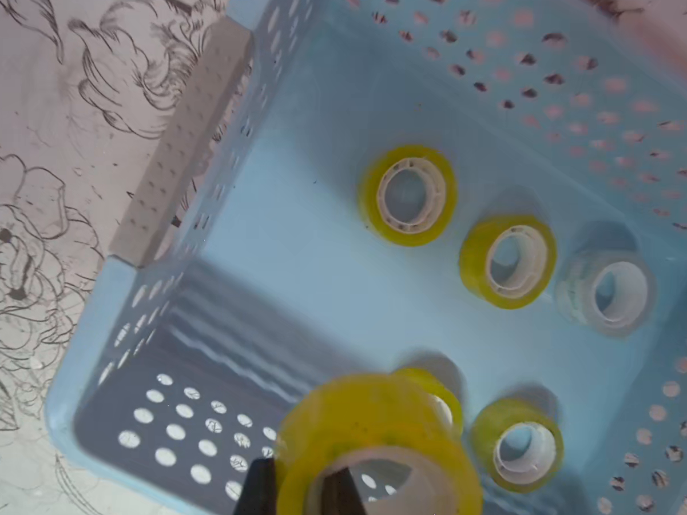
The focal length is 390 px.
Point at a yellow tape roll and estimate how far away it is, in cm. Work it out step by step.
Position in the image: (414, 158)
Endpoints: (367, 173), (451, 215)
Size in pixels = √((451 − 367)² + (215 − 173)²) = 94 px
True size ≈ 4.8 cm
Distance = focal length × true size / size in pixels = 390 × 4.8 / 94 = 19.9 cm
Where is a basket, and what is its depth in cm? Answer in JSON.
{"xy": [388, 38], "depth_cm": 19.7}
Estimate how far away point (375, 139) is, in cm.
21.1
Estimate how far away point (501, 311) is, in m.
0.229
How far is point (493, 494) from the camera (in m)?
0.242
